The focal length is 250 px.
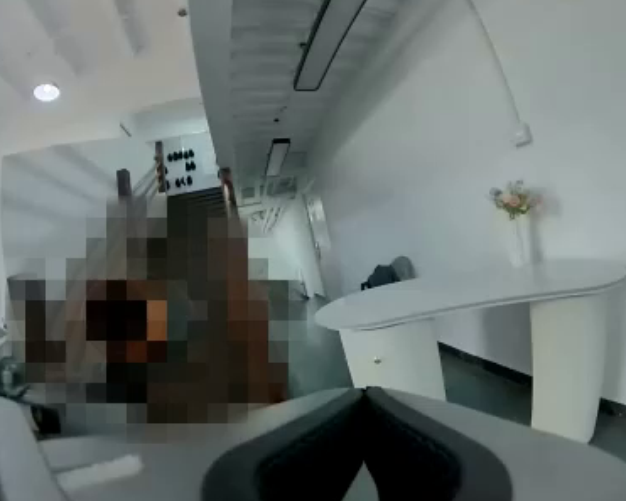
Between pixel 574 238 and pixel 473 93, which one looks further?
pixel 473 93

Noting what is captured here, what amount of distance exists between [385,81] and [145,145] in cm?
524.0

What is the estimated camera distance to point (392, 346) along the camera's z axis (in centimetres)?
82.4

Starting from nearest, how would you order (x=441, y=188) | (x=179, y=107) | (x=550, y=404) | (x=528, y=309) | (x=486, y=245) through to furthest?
(x=550, y=404)
(x=528, y=309)
(x=486, y=245)
(x=441, y=188)
(x=179, y=107)

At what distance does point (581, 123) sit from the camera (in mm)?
587

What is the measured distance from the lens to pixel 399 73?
1579mm

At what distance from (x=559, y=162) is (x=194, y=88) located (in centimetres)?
549.2

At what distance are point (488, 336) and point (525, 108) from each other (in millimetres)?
1292

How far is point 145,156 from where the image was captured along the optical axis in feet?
15.980

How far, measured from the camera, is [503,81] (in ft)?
2.857

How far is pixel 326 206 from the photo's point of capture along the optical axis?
3.694 m

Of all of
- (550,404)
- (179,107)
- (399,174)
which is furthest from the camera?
(179,107)

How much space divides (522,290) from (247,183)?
16.091 feet

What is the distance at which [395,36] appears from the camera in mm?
1501

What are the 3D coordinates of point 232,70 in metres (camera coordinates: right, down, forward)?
(-0.721, -1.486, 1.917)

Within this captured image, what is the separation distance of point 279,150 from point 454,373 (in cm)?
295.2

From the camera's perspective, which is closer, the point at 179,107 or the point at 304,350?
the point at 304,350

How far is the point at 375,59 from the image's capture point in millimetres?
1807

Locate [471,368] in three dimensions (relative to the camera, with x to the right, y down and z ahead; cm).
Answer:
(105.3, 80.8, 139.9)

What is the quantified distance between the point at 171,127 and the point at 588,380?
7.288 m

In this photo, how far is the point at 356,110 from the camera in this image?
2.278 meters

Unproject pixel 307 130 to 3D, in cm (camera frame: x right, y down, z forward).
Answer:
(-10.6, -161.5, 334.1)

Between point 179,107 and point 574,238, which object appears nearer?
point 574,238
